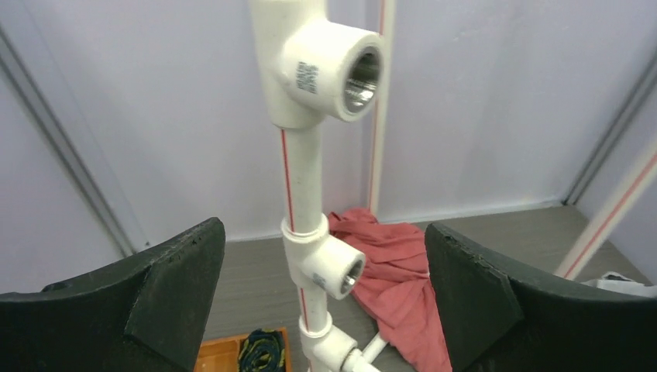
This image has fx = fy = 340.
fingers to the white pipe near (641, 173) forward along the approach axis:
0.177 metres
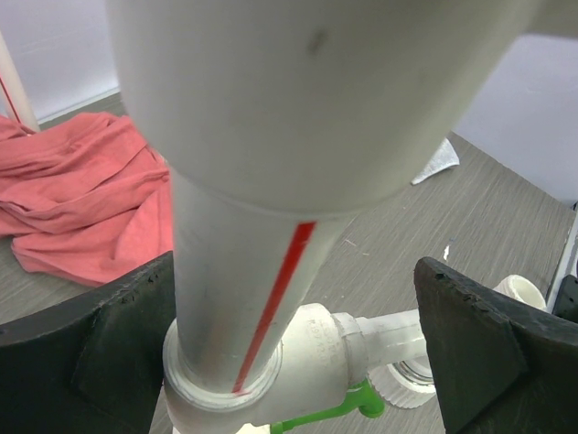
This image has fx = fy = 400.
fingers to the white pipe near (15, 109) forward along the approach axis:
0.284 metres
